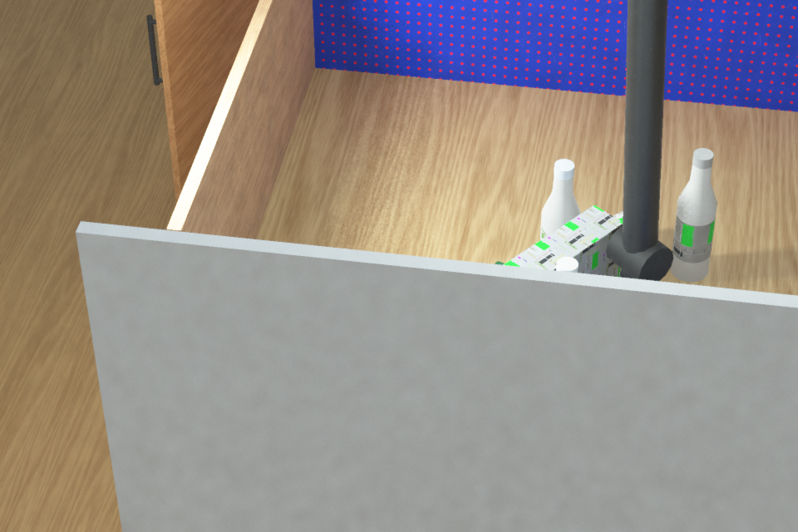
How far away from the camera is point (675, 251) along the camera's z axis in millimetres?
2952

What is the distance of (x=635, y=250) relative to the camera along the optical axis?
2.698 metres

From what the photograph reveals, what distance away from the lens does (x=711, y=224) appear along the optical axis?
290.6 centimetres

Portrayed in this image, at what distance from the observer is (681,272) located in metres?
2.964

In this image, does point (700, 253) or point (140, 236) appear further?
point (700, 253)

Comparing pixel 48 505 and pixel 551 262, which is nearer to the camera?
pixel 551 262

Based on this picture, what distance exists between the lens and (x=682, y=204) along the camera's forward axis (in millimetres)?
2891

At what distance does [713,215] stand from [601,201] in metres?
0.273

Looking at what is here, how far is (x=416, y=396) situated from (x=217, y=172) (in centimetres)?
64.4

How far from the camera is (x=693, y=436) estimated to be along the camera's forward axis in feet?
7.254

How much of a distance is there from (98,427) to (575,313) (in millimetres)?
1711

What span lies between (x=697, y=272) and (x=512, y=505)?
0.756 meters

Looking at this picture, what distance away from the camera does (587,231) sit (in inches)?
109.16

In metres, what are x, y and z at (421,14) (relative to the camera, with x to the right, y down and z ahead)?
(0.040, -0.440, 3.306)

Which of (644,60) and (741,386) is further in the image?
(644,60)

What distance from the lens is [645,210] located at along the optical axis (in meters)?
2.644

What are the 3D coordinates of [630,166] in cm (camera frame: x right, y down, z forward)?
(31.9, -13.7, 259.8)
